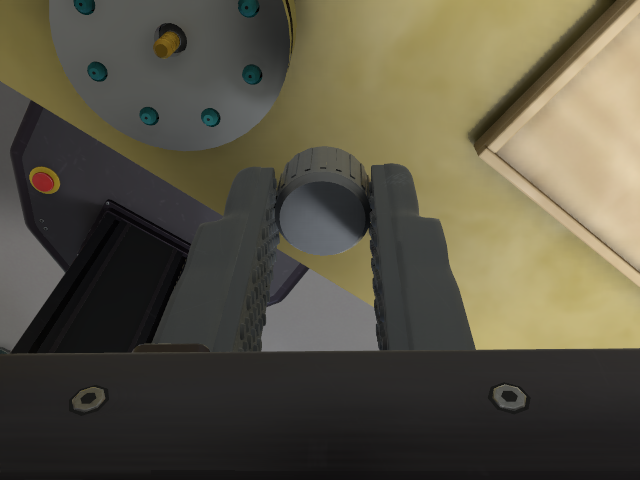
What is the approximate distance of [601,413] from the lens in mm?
67

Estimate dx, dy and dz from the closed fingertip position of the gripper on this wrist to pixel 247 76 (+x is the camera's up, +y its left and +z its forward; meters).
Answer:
(0.044, 0.026, 0.039)

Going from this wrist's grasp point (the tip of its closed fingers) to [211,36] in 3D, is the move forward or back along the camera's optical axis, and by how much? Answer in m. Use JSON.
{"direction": "forward", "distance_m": 0.034}

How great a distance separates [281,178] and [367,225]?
27 mm

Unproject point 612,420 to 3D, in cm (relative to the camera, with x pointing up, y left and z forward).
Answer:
(-2.0, -3.3, 6.7)

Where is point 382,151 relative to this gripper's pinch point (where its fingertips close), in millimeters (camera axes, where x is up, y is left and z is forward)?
(26, -25, 89)

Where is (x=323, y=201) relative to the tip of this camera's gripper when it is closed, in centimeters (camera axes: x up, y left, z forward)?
(-0.2, 0.0, -1.4)

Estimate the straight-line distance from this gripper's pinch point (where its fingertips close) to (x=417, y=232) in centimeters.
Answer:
4.4

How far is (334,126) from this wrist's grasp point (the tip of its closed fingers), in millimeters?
91

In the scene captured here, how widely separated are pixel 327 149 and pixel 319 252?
2.8 cm

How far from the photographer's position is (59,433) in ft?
0.224

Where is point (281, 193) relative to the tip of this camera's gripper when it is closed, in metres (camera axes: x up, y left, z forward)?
(0.000, 0.011, -0.012)

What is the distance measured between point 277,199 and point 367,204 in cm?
2.3

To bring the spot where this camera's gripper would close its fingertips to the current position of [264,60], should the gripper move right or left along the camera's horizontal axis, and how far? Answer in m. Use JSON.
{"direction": "left", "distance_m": 0.020}

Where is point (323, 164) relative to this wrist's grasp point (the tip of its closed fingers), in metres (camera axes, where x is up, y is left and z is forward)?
(0.007, 0.000, -0.013)

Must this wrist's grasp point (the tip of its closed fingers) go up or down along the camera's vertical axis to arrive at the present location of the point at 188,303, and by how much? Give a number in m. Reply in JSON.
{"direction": "down", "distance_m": 0.023}

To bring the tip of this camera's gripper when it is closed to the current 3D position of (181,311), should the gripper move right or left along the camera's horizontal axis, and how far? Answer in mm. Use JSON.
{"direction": "left", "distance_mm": 26}

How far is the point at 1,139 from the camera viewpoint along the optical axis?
119.4 cm

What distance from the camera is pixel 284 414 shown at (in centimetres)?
6.9

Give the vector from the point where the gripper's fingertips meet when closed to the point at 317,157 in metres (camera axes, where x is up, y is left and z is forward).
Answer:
(0.010, 0.002, -0.008)
